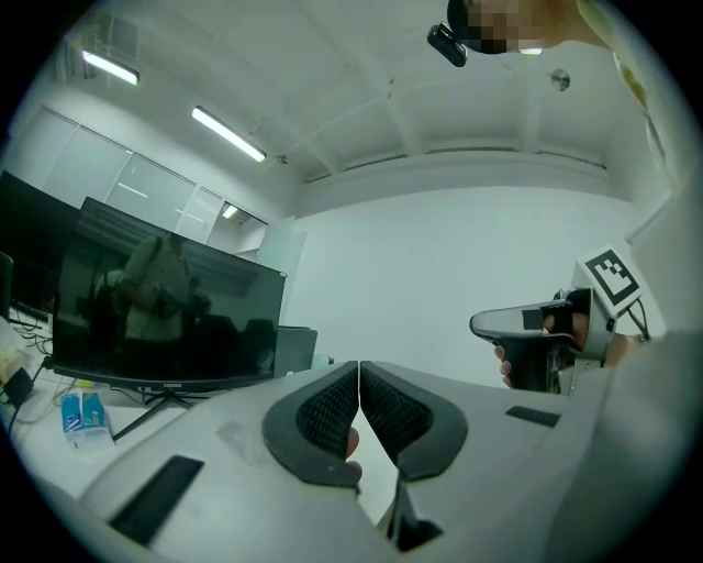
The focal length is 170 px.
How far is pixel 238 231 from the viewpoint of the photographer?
108.09 inches

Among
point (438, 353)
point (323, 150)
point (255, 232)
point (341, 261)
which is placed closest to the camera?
point (438, 353)

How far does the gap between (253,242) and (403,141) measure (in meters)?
3.163

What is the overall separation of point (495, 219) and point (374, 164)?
2.075m

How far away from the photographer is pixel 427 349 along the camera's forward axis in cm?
118.9

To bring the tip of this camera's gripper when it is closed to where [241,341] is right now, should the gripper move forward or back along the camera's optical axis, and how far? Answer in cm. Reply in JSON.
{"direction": "forward", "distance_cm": 28.9}

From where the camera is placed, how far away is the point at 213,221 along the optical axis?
205.9cm

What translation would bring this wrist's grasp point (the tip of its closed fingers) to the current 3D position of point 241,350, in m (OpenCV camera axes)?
(-0.328, 0.147, 0.284)

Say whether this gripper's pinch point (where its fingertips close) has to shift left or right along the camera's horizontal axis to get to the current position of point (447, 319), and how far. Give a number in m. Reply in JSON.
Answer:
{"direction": "right", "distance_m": 0.715}

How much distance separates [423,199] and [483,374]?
67.26 inches

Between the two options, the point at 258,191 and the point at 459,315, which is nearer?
the point at 459,315

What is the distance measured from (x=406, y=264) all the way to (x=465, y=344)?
83.9 cm

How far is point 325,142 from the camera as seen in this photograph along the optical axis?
2357 mm

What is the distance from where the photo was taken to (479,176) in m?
1.504

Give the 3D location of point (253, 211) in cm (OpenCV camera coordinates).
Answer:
(-182.9, -122.0, 259.8)

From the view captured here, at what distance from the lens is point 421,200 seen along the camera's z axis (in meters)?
1.628

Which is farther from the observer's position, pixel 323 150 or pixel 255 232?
pixel 255 232

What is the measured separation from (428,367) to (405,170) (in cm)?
249.6

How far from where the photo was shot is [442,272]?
130.5 cm

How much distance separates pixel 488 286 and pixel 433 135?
218.8 centimetres

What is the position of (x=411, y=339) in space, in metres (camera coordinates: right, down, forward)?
(0.466, 0.494, 1.282)

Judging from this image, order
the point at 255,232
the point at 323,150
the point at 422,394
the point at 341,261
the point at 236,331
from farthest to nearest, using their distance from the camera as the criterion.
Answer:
the point at 255,232, the point at 323,150, the point at 341,261, the point at 236,331, the point at 422,394

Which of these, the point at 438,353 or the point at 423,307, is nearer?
the point at 438,353

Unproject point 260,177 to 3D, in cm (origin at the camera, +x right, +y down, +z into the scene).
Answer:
(-175.6, -190.7, 257.8)

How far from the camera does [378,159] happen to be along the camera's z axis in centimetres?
241.9

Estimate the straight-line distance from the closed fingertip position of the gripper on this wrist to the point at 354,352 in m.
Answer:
1.551

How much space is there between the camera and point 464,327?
1.093 m
